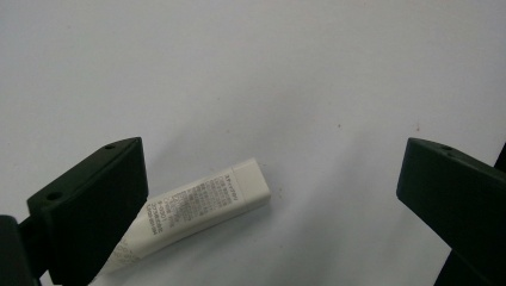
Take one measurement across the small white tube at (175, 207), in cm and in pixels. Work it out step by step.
Real size ≈ 2.1 cm
Opposite edges: (168, 192), (188, 235)
Size in pixels = √((188 - 168)² + (235 - 192)²) = 47 px
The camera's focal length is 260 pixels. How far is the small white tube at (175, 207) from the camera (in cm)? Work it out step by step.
Distance from the camera = focal length · real size / size in pixels = 260 · 2.1 / 47 = 11.6 cm
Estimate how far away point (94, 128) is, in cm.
15.4
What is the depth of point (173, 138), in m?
0.15
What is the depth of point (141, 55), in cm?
17.2
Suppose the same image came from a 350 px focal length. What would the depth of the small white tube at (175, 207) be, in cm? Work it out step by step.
Distance from the camera = focal length · real size / size in pixels = 350 · 2.1 / 47 = 15.6 cm
